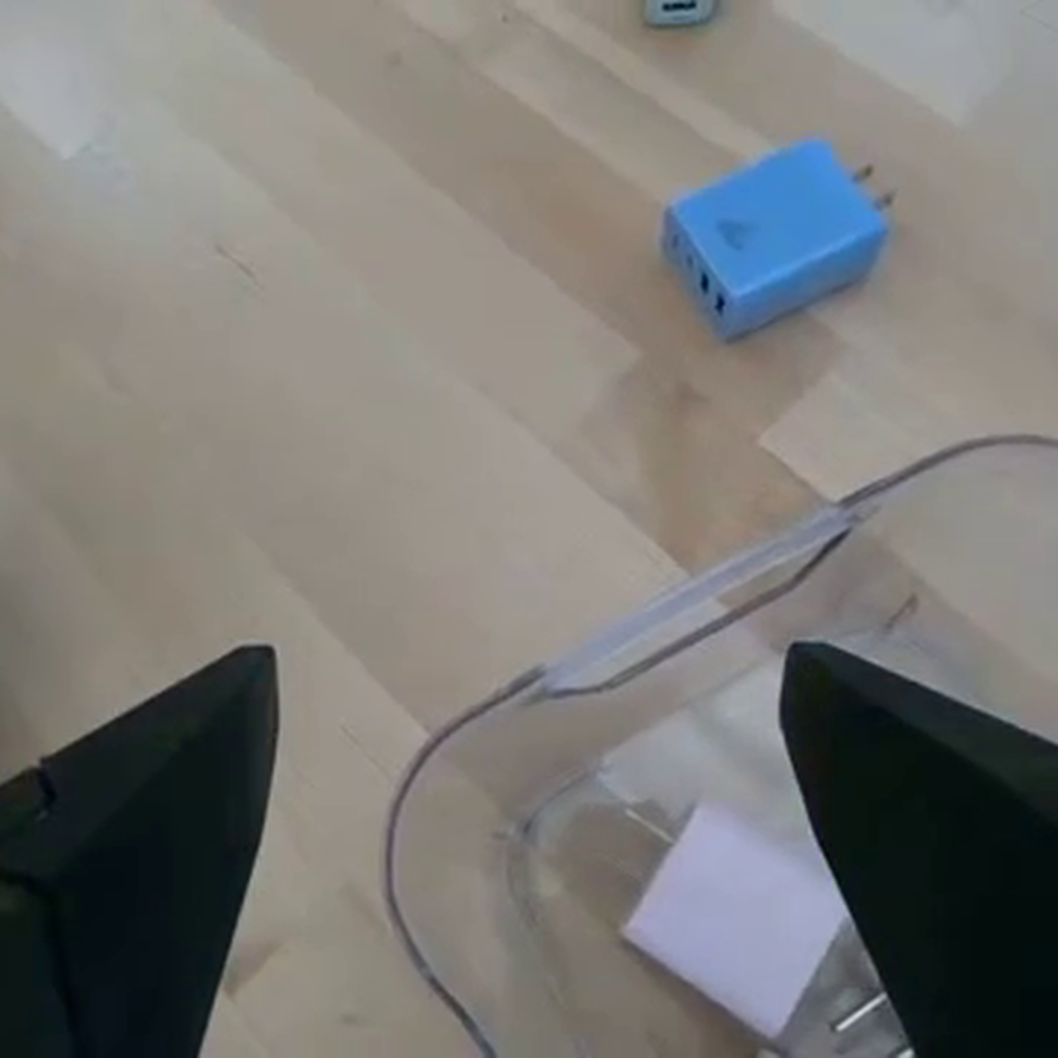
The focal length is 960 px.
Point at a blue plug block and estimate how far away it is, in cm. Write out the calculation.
Pixel: (771, 233)
Opposite edges: (683, 280), (865, 192)
Apparent size = sqrt((865 - 683)^2 + (280 - 192)^2) = 202 px
Actual size ≈ 6.2 cm
Depth = focal length * actual size / apparent size = 960 * 6.2 / 202 = 29.5 cm
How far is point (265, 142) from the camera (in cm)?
38.1
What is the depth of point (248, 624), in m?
0.316
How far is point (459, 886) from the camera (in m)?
0.279
